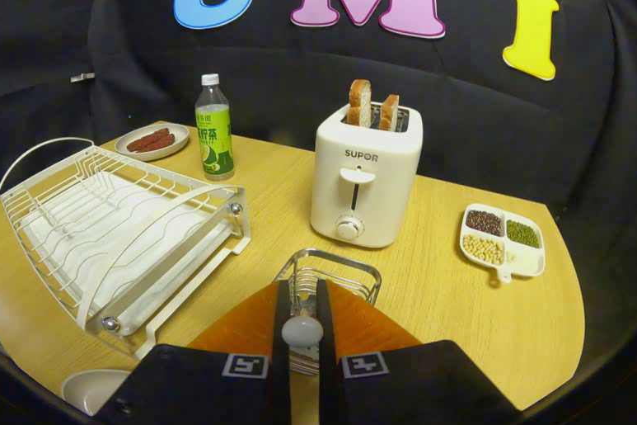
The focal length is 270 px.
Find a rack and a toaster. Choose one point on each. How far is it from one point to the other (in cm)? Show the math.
Rack: pixel (121, 223), depth ~ 32.2 cm
Toaster: pixel (367, 157), depth ~ 27.1 cm
Offset in the image plane ~ 34.7 cm
Depth offset = 32.2 - 27.1 = 5.1 cm
Distance = sqrt(offset in the image plane**2 + depth offset**2) = sqrt(34.7**2 + 5.1**2) = 35.1 cm
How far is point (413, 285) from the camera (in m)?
0.28
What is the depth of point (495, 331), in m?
0.19
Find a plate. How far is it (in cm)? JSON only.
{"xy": [180, 129], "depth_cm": 65.2}
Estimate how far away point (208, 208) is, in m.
0.37
